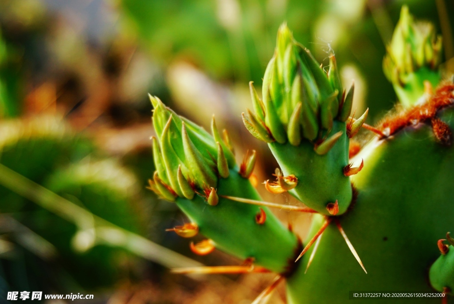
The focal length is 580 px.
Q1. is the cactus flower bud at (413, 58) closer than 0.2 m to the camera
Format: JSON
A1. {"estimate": true}

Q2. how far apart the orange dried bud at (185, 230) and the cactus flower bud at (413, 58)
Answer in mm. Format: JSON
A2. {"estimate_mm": 74}

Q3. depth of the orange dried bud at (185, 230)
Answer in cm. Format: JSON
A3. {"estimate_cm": 11.6}

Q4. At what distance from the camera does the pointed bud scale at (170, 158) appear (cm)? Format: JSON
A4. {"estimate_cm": 11.2}

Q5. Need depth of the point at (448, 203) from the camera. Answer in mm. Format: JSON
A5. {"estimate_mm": 121}

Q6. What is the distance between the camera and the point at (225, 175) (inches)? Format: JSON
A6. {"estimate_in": 4.5}

